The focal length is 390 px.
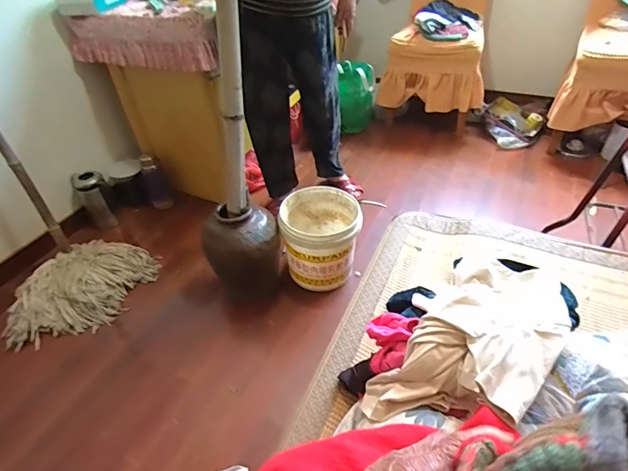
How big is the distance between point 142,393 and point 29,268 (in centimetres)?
70.2

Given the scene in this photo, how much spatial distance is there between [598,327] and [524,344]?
0.963 feet

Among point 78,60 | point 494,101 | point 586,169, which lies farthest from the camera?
point 494,101

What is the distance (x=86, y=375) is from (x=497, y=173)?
171.8 centimetres

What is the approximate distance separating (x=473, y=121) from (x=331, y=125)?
983mm

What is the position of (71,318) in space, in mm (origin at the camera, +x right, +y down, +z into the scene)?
(-762, 262, 1250)

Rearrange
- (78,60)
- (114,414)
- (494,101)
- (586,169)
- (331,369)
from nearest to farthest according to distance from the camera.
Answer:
(331,369)
(114,414)
(78,60)
(586,169)
(494,101)

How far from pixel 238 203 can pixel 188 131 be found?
0.536m

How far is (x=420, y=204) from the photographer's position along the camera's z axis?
162.1cm

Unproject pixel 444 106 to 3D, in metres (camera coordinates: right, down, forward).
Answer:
(0.639, -0.632, 1.918)

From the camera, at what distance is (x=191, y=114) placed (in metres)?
1.429

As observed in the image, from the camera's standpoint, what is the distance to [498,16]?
6.702ft

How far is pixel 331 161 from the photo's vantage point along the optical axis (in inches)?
62.98

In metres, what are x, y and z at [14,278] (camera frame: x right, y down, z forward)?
(-1.047, 0.149, 1.389)

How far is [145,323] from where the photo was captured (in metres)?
1.233

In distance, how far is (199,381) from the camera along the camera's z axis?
1.100 m

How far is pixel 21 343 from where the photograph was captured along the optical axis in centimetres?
120.3

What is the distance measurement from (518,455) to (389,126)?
206.8 centimetres

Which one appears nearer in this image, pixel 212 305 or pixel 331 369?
pixel 331 369

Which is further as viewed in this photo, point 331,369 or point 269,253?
point 269,253

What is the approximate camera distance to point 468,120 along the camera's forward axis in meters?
2.008

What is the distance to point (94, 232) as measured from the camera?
62.33 inches

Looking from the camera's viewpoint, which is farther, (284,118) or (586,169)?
(586,169)
